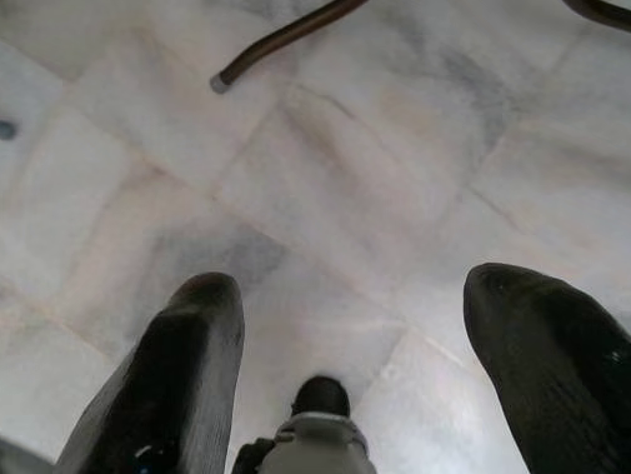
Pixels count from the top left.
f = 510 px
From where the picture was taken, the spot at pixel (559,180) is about 26 in away.
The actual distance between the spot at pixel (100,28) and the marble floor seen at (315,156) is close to 17 in.
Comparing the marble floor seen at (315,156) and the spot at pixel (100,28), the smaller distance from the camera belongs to the marble floor seen at (315,156).
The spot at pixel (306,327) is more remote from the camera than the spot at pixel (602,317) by 23 in.
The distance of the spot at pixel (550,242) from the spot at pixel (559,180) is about 3 in.
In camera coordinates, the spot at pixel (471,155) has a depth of 26 in.
